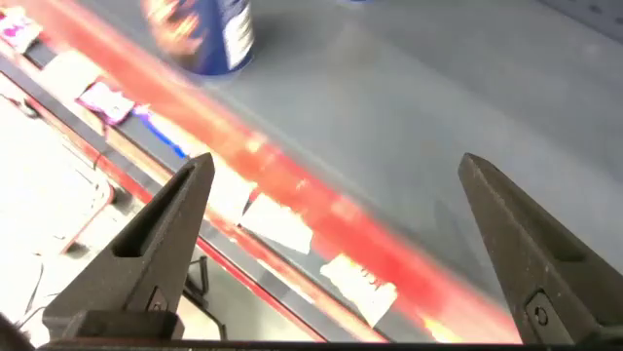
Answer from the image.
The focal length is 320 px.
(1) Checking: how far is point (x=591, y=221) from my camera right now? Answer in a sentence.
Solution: Point (x=591, y=221) sits about 8.9 in away.
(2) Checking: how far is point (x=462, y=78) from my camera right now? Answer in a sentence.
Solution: Point (x=462, y=78) sits about 10.6 in away.
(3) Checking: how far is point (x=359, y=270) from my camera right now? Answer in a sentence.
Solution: Point (x=359, y=270) sits about 7.9 in away.
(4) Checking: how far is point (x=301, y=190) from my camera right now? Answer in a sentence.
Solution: Point (x=301, y=190) sits about 8.5 in away.
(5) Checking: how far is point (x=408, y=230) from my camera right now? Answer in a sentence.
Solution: Point (x=408, y=230) sits about 8.2 in away.
